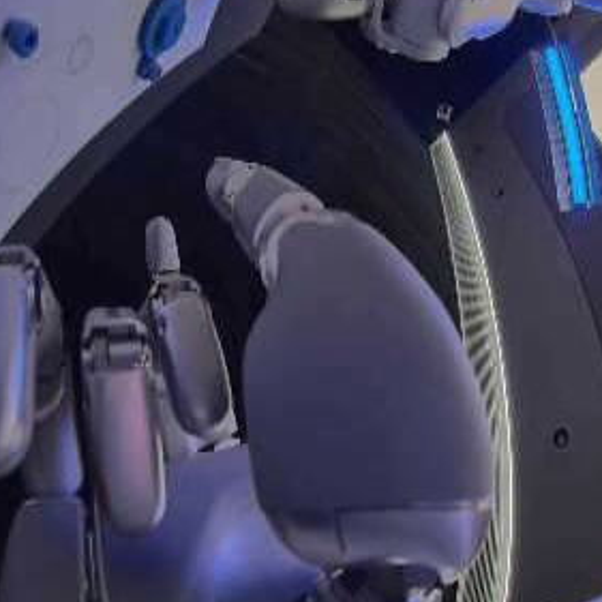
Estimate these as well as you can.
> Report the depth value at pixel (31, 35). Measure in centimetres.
It's roughly 6.6 centimetres from the lens.
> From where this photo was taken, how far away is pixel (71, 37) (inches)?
Around 4.4 inches.
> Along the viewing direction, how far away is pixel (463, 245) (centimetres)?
The camera is 238.9 centimetres from pixel (463, 245).
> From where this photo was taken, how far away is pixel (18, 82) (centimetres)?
The depth is 9.1 centimetres.
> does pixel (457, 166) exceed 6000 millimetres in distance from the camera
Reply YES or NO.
NO.
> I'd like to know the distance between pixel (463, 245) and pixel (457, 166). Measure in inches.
Somewhere around 31.4 inches.
